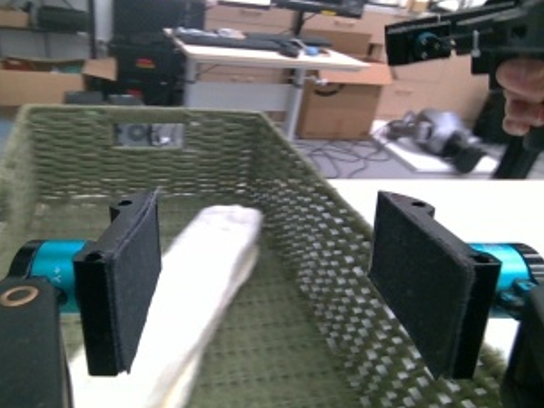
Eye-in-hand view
Looking at this photo, what's the depth of the surface at x=274, y=197? Give it in centimetres.
Answer: 42
I'm checking: the surface at x=113, y=328 further than 10 centimeters from the camera? (Y/N)
Answer: N.
Give me the depth of the surface at x=408, y=113. Give it in centimetres.
Answer: 303
What depth does the camera see the surface at x=473, y=237 at? Give it in centimetres.
Answer: 54
The surface at x=475, y=394 is how far from the camera? Give it in centimetres.
Answer: 21
